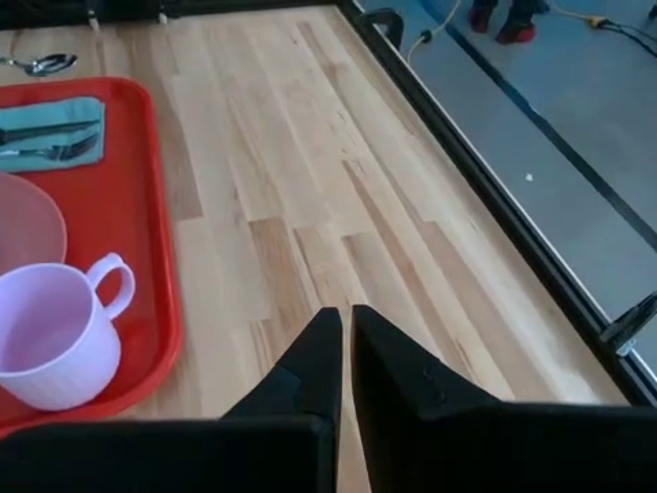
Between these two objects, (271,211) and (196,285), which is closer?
(196,285)

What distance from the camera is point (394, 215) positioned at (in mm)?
508

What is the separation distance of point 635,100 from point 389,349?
114.29 inches

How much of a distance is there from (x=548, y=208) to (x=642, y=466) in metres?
1.973

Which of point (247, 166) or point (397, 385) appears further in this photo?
point (247, 166)

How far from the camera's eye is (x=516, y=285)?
468 mm

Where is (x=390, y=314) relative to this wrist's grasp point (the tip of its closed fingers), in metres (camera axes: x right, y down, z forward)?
(0.055, 0.045, 0.319)

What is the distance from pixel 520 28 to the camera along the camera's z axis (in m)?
2.656

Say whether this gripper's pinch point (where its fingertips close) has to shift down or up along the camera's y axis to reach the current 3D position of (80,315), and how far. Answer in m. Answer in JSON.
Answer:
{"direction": "down", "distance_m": 0.036}

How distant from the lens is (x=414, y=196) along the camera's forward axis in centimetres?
53.0

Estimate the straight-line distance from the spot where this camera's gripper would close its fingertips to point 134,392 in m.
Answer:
0.283

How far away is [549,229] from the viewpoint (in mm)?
1745

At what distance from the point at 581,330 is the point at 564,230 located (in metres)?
1.472

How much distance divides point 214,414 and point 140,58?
541 mm

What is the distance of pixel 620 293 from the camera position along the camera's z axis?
159.1cm

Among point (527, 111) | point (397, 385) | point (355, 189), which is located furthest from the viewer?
point (527, 111)

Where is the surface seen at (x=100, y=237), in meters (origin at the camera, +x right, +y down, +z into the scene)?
(-0.231, -0.009, 0.436)

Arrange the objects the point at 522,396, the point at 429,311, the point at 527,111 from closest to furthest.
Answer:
the point at 522,396, the point at 429,311, the point at 527,111

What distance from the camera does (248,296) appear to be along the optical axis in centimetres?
42.0

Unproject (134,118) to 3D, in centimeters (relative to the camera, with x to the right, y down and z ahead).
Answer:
(-24.8, -16.3, 55.3)

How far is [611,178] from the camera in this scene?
1.988 meters

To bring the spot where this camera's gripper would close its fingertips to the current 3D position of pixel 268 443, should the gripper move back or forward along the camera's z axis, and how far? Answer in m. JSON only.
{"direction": "back", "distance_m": 0.074}

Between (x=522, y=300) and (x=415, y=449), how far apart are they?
1.435ft

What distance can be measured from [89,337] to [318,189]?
30.2 centimetres

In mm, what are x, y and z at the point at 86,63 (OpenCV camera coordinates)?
(-350, -264, 620)

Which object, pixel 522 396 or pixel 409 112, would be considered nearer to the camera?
pixel 522 396

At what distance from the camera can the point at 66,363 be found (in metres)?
0.276
